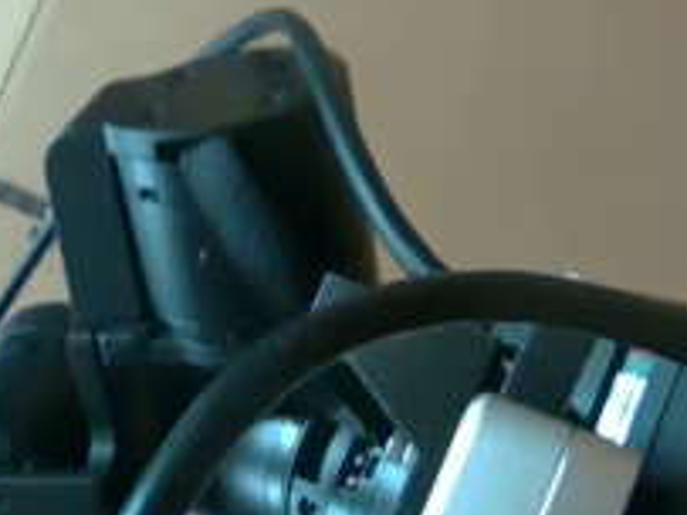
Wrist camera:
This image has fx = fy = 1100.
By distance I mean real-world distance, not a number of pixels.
(1) Tell me the distance between the spot at 18,62 and the spot at 658,137.
Solution: About 582 millimeters
(2) Tell me: the spot at 153,404 or the spot at 614,69, which is nearer the camera?
Solution: The spot at 153,404
(3) For this image, determine the depth of the spot at 42,371.
Solution: About 301 millimeters
(4) Depth of the spot at 380,188 from the viewer?
Solution: About 248 millimeters
(5) Where along the depth axis is the spot at 18,62, counting from the camera?
Solution: About 1019 millimeters
(6) how far away is the spot at 52,28 from the camera in this shot
Solution: About 1020 millimeters
(7) distance camera the spot at 658,137
Solution: About 1034 millimeters
